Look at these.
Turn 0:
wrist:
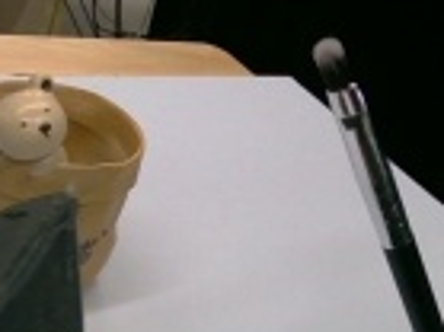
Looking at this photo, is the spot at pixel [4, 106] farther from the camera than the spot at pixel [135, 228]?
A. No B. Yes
A. No
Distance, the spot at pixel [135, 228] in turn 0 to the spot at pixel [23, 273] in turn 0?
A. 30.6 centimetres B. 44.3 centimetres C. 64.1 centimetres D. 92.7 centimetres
A. 30.6 centimetres
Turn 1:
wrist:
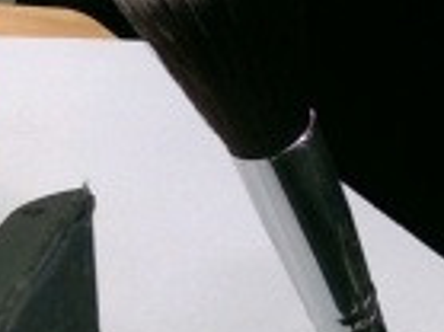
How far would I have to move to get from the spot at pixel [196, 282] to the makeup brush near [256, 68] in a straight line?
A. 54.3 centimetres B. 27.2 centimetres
B. 27.2 centimetres
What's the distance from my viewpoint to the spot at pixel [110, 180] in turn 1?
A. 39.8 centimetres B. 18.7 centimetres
A. 39.8 centimetres
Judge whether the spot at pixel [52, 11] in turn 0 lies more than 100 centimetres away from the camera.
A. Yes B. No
A. Yes
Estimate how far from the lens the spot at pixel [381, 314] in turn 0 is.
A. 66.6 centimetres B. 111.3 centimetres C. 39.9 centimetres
C. 39.9 centimetres
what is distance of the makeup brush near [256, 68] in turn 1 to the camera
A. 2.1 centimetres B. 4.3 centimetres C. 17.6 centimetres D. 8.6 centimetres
D. 8.6 centimetres
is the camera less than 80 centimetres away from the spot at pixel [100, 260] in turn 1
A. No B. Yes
B. Yes
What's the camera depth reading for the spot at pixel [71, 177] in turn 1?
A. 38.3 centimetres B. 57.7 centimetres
A. 38.3 centimetres
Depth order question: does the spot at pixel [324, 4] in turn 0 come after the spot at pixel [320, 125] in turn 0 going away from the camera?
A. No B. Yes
B. Yes
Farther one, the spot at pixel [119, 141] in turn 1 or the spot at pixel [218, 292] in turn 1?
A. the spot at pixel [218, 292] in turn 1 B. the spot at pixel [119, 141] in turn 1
B. the spot at pixel [119, 141] in turn 1
